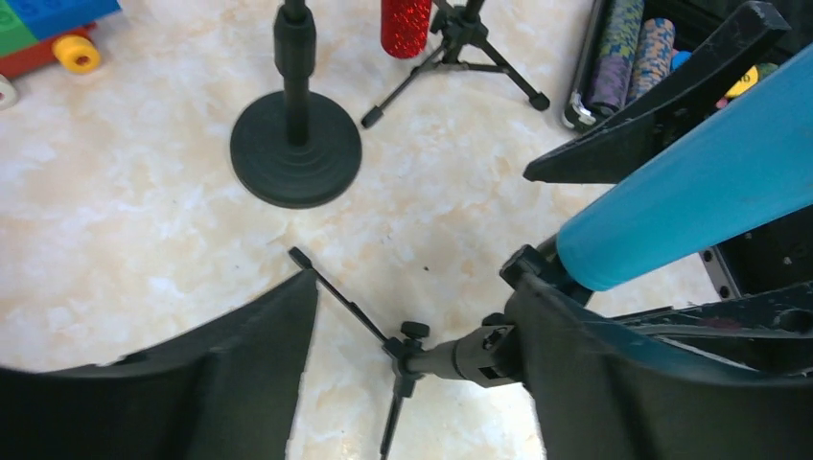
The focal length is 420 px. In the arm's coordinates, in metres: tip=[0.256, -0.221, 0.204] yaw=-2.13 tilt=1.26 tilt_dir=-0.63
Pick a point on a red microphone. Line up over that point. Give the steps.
Red microphone: pixel (407, 40)
Going straight down, the gripper lands at: (360, 344)
Gap right in the image ≈ 0.018 m
Gap up in the image ≈ 0.225 m
Image right, in the arm's axes = (cos(yaw), sin(yaw)) = (cos(-2.13), sin(-2.13)) = (-0.531, -0.848)
Image up, in the arm's axes = (-sin(yaw), cos(yaw)) = (0.848, -0.531)
Move = gap right × image right + gap up × image up = 0.018 × (-0.531, -0.848) + 0.225 × (0.848, -0.531) = (0.181, -0.135) m
Goal = tip + move = (0.256, -0.221) + (0.181, -0.135) = (0.437, -0.356) m
Length of the move = √(0.181² + (-0.135)²) = 0.226 m
Lined up before the move (within 0.02 m)? 0.226 ≥ 0.02, so no
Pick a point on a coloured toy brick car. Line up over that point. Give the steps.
Coloured toy brick car: pixel (46, 26)
Going straight down, the gripper lands at: (360, 344)
Gap right in the image ≈ -0.250 m
Gap up in the image ≈ 0.219 m
Image right, in the arm's axes = (cos(yaw), sin(yaw)) = (cos(-2.13), sin(-2.13)) = (-0.531, -0.848)
Image up, in the arm's axes = (-sin(yaw), cos(yaw)) = (0.848, -0.531)
Move = gap right × image right + gap up × image up = -0.250 × (-0.531, -0.848) + 0.219 × (0.848, -0.531) = (0.318, 0.096) m
Goal = tip + move = (0.256, -0.221) + (0.318, 0.096) = (0.574, -0.125) m
Length of the move = √(0.318² + 0.096²) = 0.332 m
Lined up before the move (within 0.02 m)? 0.332 ≥ 0.02, so no
